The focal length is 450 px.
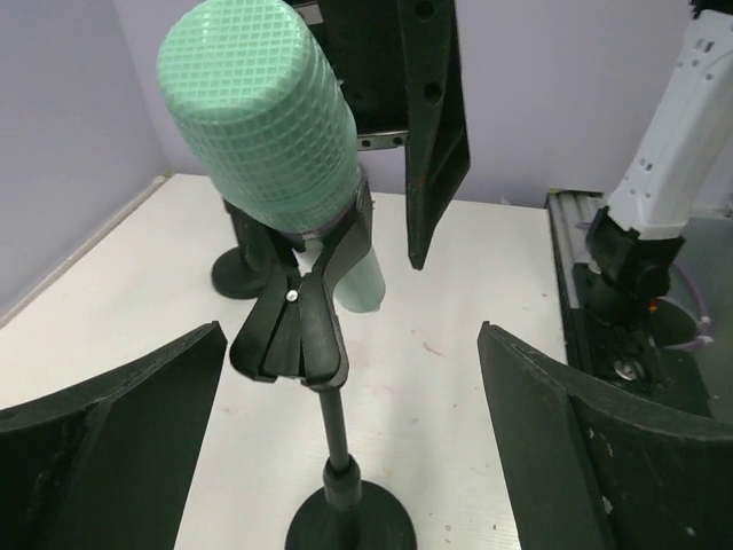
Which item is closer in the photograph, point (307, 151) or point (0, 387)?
point (307, 151)

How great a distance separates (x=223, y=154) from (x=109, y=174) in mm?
783

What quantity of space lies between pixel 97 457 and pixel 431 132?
0.591 ft

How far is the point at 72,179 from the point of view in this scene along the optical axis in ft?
2.24

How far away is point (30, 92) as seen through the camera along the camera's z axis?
597mm

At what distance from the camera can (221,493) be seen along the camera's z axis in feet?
1.35

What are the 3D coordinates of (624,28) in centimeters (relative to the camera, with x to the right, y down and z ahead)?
(35.5, -35.1, 61.7)

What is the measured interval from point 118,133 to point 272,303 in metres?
0.77

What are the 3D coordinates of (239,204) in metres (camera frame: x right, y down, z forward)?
(-0.037, -0.022, 0.129)

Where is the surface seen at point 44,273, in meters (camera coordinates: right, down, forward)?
(-0.478, -0.011, 0.651)

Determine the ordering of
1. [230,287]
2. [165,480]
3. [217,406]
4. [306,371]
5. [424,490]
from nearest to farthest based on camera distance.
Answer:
[165,480], [306,371], [424,490], [217,406], [230,287]

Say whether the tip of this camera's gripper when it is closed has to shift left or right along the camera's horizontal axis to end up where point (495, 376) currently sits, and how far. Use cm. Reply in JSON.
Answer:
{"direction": "right", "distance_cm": 4.3}

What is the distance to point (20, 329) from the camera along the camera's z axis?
572mm

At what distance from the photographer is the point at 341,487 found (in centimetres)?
28.1

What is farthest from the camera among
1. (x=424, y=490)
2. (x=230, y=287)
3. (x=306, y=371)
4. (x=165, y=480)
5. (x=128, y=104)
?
(x=128, y=104)

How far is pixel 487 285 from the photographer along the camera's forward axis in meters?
0.62

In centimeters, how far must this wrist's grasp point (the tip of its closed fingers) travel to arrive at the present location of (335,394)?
9.0

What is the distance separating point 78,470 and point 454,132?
213mm

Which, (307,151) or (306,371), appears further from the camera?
(306,371)

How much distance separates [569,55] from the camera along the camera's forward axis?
651mm

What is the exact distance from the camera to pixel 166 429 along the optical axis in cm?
10.8

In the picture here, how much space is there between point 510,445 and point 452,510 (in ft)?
1.07

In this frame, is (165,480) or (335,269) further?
(335,269)

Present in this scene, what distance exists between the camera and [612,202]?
0.48 meters

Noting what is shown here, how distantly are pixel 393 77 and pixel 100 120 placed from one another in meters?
0.69

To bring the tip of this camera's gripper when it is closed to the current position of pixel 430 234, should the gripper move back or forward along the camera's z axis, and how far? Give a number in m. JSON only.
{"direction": "forward", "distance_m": 0.077}

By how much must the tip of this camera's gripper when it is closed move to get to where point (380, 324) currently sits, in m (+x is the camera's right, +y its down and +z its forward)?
(0.021, 0.037, 0.418)
